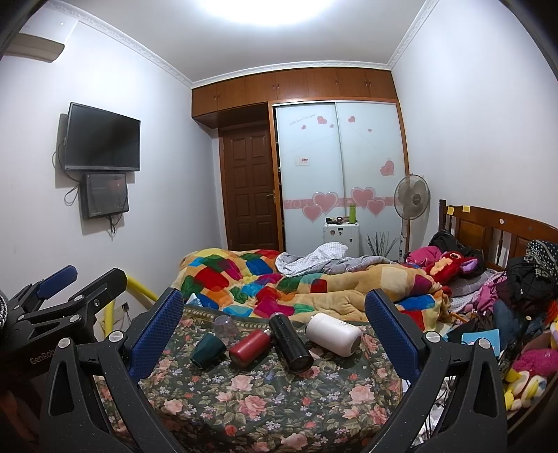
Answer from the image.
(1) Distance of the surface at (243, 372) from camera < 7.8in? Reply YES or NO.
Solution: NO.
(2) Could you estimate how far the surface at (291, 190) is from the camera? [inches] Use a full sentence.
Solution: From where the picture was taken, the surface at (291, 190) is about 93.5in away.
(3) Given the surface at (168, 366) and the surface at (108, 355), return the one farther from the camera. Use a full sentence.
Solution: Of the surface at (168, 366) and the surface at (108, 355), the more distant from the viewpoint is the surface at (168, 366).
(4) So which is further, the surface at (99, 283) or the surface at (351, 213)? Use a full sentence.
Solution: Comparing the surface at (351, 213) and the surface at (99, 283), the more distant object is the surface at (351, 213).
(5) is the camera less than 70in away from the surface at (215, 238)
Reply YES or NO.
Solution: NO.
